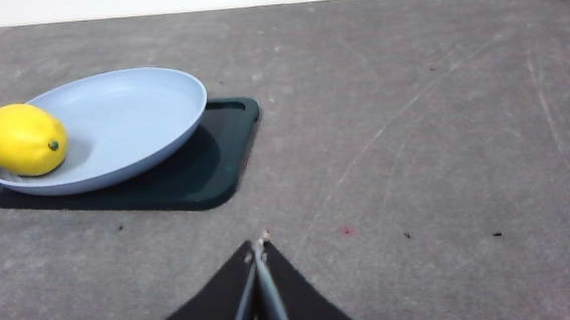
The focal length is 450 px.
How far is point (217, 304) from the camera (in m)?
0.09
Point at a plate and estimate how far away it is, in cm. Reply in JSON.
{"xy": [128, 116], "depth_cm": 44.4}
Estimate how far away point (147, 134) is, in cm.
41.1
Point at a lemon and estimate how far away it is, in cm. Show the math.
Pixel: (23, 139)
Edge pixels: (8, 171), (39, 108)
Span in the image = sqrt((39 - 8)^2 + (171 - 108)^2) = 70 px
True span ≈ 5.6 cm
Distance = focal length * true span / span in the image = 450 * 5.6 / 70 = 36.0 cm
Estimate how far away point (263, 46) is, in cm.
59.3
